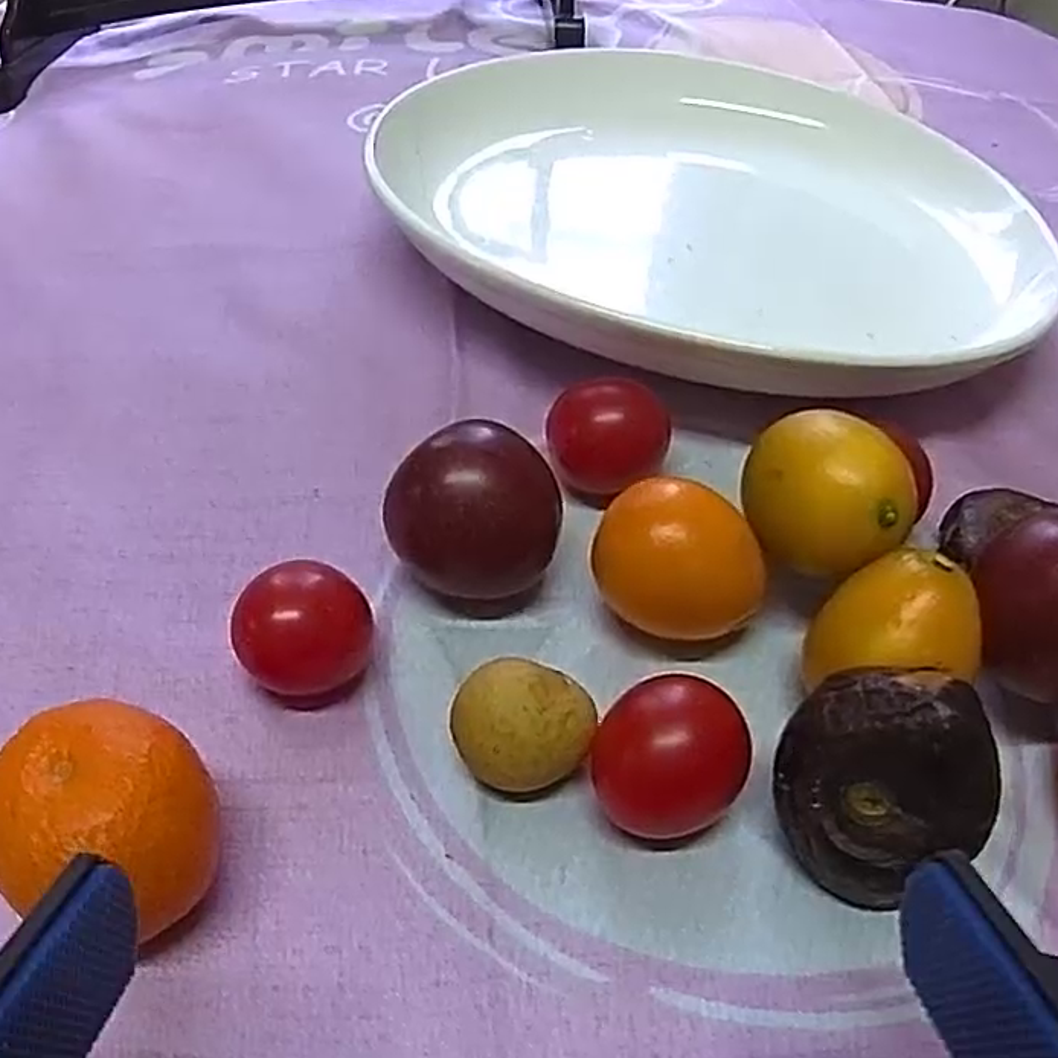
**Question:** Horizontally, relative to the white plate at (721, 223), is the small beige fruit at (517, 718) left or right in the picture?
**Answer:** Left.

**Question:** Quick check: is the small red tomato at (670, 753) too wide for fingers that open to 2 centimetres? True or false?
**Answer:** True.

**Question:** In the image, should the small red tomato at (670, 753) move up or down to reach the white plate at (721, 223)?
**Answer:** Up.

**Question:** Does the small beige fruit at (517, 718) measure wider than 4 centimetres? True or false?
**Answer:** False.

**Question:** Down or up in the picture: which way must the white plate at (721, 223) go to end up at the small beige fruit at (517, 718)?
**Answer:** Down.

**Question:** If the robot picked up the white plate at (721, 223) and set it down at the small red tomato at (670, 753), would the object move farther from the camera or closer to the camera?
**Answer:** Closer.

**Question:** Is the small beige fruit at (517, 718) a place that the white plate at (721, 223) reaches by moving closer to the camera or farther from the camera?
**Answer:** Closer.

